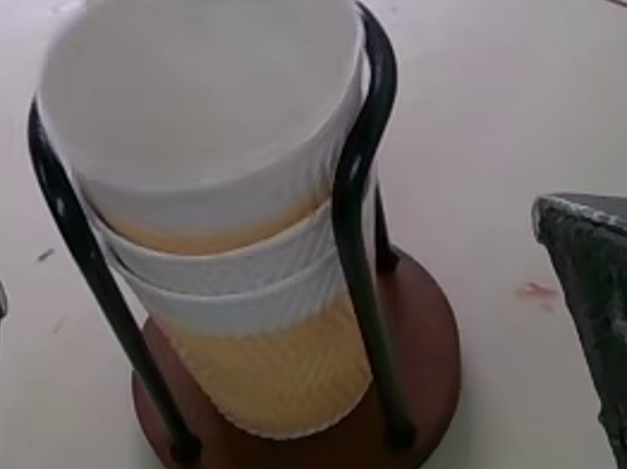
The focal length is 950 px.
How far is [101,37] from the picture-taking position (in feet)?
0.625

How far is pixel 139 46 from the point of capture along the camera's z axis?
0.626ft

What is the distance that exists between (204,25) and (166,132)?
0.084 ft

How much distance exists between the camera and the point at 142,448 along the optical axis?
28.8 cm

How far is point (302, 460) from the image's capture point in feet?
0.895

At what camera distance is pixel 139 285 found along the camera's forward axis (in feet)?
0.682

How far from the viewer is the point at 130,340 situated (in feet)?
0.731

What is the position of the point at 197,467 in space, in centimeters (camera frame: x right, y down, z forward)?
(-3.4, 6.8, 27.3)

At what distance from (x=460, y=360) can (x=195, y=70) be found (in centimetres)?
14.4

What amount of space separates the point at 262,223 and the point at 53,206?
0.163ft

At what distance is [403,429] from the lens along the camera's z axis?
0.268m

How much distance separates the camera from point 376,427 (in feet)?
0.915

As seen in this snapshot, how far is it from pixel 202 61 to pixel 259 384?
90mm

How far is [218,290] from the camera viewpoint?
7.85 inches

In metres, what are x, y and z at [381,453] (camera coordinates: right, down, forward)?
(0.019, 0.062, 0.275)

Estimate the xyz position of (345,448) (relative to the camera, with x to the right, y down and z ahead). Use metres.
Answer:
(0.009, 0.061, 0.275)

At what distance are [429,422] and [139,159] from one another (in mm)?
139

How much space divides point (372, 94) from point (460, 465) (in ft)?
0.423
